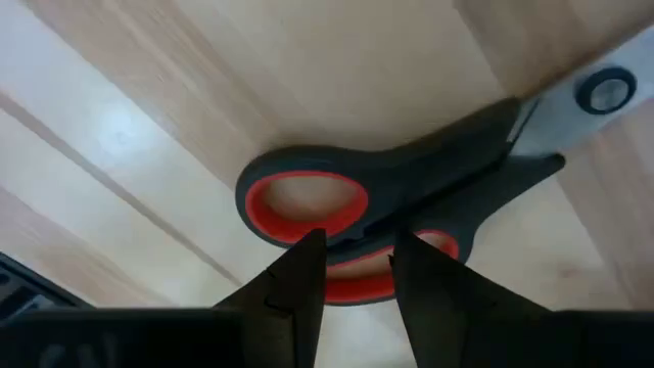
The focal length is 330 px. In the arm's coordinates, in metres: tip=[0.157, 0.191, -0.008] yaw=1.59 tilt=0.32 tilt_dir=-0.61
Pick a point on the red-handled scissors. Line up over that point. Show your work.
Red-handled scissors: at (410, 221)
Where the gripper would land: (363, 241)
Offset right in the image ≈ 0.013 m
Offset up in the image ≈ 0.014 m
Image right, in the arm's axes = (cos(yaw), sin(yaw)) = (cos(1.59), sin(1.59)) = (-0.019, 1.000)
Image up, in the arm's axes = (-sin(yaw), cos(yaw)) = (-1.000, -0.019)
Move = offset right · image right + offset up · image up = 0.013 · (-0.019, 1.000) + 0.014 · (-1.000, -0.019) = (-0.014, 0.013) m
New position = tip + move = (0.157, 0.191) + (-0.014, 0.013) = (0.143, 0.204) m
Distance to move = √((-0.014)² + 0.013²) = 0.019 m
Already lined up (within 0.02 m)? 0.019 < 0.02, so yes
